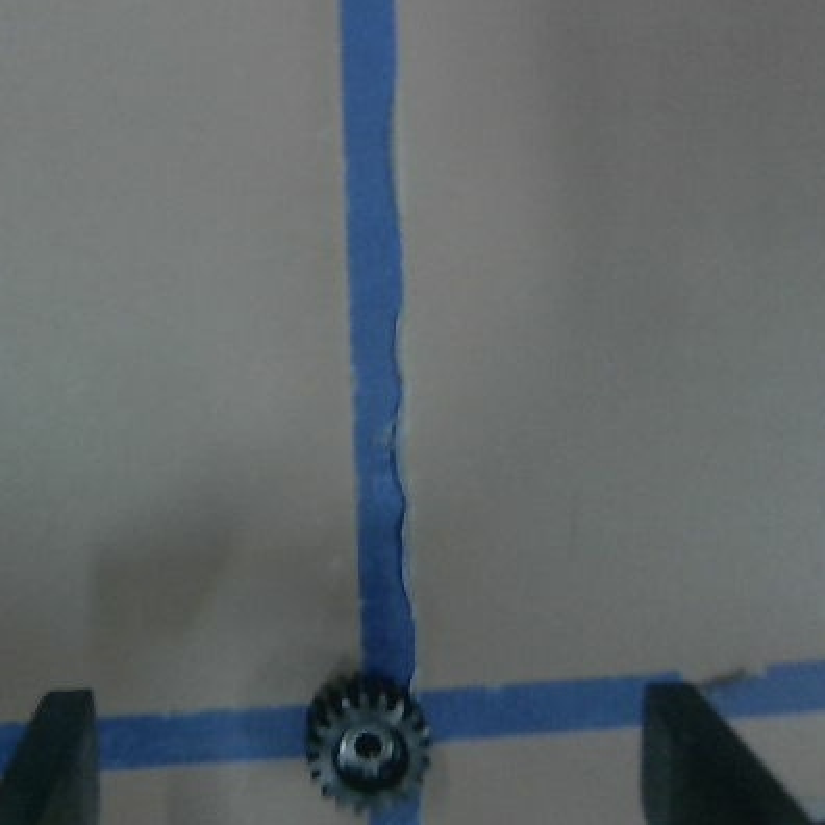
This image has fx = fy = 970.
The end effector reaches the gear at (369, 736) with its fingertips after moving 0.2 centimeters right, 1.1 centimeters down and 1.3 centimeters forward.
